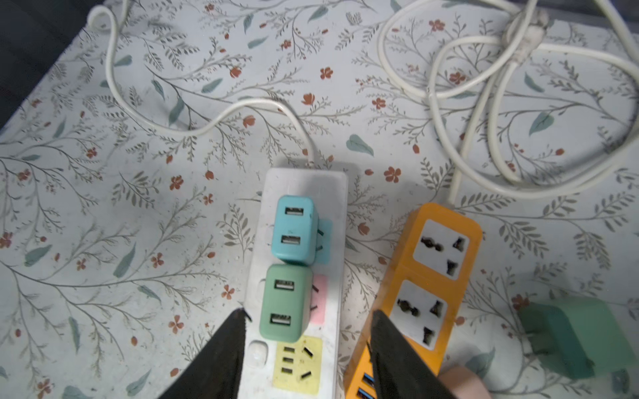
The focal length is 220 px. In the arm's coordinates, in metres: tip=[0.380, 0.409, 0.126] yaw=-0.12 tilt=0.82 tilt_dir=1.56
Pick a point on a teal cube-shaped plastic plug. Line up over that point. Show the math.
Teal cube-shaped plastic plug: at (285, 318)
Where the gripper would land: (322, 306)
Offset right in the image ≈ -0.020 m
Offset up in the image ≈ -0.003 m
Image right, in the arm's axes = (cos(yaw), sin(yaw)) = (cos(-0.12), sin(-0.12)) = (0.993, -0.120)
Image up, in the arm's axes = (-sin(yaw), cos(yaw)) = (0.120, 0.993)
Move = offset right · image right + offset up · image up = -0.020 · (0.993, -0.120) + (-0.003) · (0.120, 0.993) = (-0.020, -0.001) m
New position = tip + move = (0.380, 0.409) + (-0.020, -0.001) = (0.360, 0.408) m
Length of the move = √((-0.020)² + (-0.001)²) = 0.02002 m
Lined up before the move (within 0.02 m)? 0.02002 ≥ 0.02, so no
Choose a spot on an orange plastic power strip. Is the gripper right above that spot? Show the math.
Orange plastic power strip: at (447, 287)
Where the gripper would land: (322, 306)
Offset right in the image ≈ 0.094 m
Offset up in the image ≈ 0.013 m
Image right, in the arm's axes = (cos(yaw), sin(yaw)) = (cos(-0.12), sin(-0.12)) = (0.993, -0.120)
Image up, in the arm's axes = (-sin(yaw), cos(yaw)) = (0.120, 0.993)
Move = offset right · image right + offset up · image up = 0.094 · (0.993, -0.120) + 0.013 · (0.120, 0.993) = (0.095, 0.002) m
New position = tip + move = (0.380, 0.409) + (0.095, 0.002) = (0.475, 0.411) m
Length of the move = √(0.095² + 0.002²) = 0.095 m
Lined up (within 0.02 m)? 0.095 ≥ 0.02, so no
